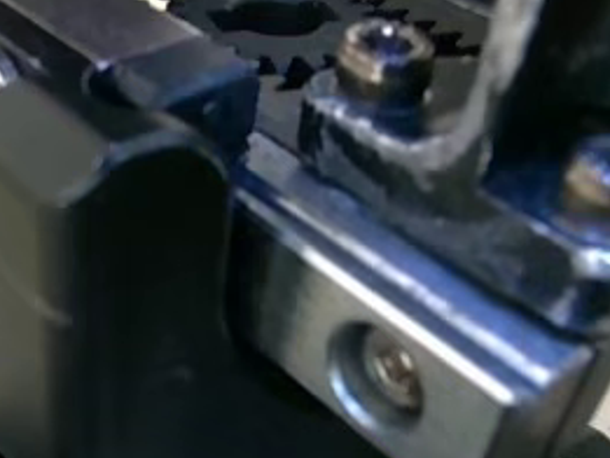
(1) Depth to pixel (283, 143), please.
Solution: Around 60 millimetres
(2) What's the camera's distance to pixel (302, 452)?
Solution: Around 65 millimetres
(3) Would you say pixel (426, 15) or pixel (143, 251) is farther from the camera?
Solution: Pixel (426, 15)
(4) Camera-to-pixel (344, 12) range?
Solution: Around 72 millimetres
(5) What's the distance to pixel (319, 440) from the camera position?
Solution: Around 65 millimetres
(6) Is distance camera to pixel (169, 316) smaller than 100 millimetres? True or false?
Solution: True
